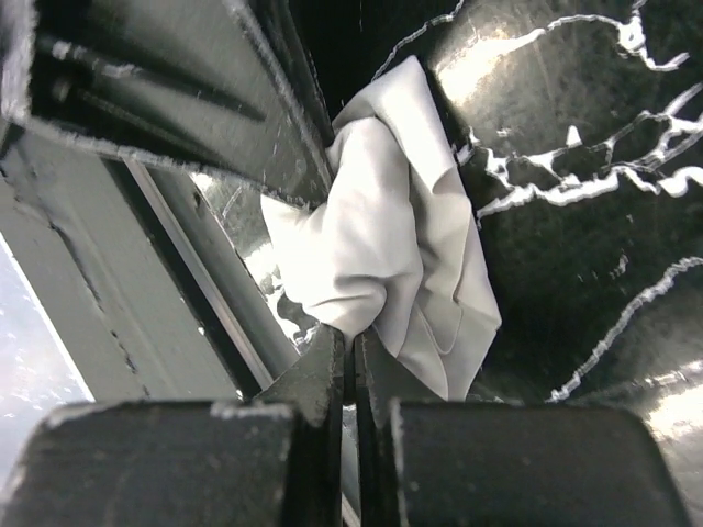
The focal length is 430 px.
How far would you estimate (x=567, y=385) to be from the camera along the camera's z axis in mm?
129

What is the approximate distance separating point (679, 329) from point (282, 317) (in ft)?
0.43

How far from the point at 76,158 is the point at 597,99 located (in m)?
0.24

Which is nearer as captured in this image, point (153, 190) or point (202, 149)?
point (202, 149)

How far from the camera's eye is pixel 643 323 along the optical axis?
11.5cm

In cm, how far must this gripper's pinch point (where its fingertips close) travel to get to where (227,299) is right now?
8.1

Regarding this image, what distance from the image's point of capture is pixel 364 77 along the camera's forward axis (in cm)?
13.8

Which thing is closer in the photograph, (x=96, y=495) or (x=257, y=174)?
(x=96, y=495)

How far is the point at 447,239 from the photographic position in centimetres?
12.7

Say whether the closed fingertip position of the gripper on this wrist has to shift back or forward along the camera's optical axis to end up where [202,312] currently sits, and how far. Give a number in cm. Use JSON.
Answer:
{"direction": "forward", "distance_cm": 5.7}

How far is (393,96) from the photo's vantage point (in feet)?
0.41

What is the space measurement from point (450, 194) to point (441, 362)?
0.168 feet

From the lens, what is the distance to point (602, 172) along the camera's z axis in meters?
0.11

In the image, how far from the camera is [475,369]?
0.14 metres

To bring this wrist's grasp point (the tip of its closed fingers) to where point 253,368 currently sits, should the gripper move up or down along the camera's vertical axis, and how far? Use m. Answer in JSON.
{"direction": "down", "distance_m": 0.028}

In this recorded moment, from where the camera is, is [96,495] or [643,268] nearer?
[96,495]

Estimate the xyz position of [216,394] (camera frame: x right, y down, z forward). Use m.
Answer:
(-0.067, 0.061, 0.207)

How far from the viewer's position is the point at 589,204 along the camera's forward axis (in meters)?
0.12

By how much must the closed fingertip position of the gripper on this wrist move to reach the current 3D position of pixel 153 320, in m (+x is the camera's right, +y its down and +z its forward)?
(-0.102, 0.007, 0.069)

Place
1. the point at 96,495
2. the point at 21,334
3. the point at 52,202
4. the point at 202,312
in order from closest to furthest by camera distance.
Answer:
the point at 96,495 < the point at 202,312 < the point at 52,202 < the point at 21,334

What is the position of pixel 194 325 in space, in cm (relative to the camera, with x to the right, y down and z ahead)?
(-7.7, 2.7, 20.5)

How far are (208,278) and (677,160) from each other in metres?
0.18

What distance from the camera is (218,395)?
207 mm

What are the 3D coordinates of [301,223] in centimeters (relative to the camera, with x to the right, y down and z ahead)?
(-1.7, -1.4, 13.1)

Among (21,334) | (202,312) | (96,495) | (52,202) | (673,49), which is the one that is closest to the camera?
(96,495)

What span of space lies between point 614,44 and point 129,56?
11.5 centimetres

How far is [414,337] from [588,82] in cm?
8.4
